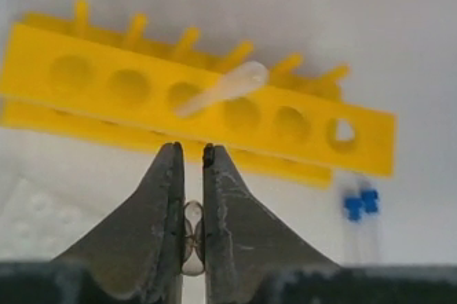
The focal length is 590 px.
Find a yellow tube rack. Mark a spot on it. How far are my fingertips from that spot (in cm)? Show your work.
Where the fingertips would meet: pixel (195, 158), depth ≈ 14.9 cm
Yellow tube rack: pixel (94, 84), depth ≈ 31.5 cm
Ahead = object depth - fingertip depth = 31.5 - 14.9 = 16.6 cm
Right of the fingertips ≈ -5.5 cm
Down from the fingertips ≈ -1.9 cm
Distance = √(ahead² + right² + down²) = √(16.6² + (-5.5)² + (-1.9)²) = 17.6 cm
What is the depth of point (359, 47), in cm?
46.8
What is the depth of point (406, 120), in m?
0.465
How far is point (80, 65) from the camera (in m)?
0.315
